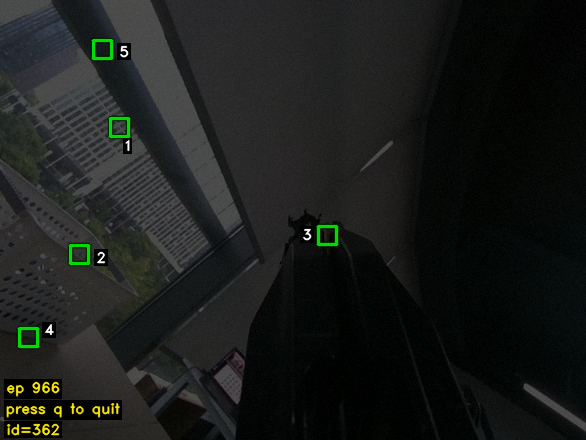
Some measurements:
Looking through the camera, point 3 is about 3.7 inches away.
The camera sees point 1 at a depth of 48.1 inches.
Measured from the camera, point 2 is 23.3 inches away.
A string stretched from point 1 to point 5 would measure 13.3 inches.
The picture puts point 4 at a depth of 17.6 inches.
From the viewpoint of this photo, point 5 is 36.4 inches away.
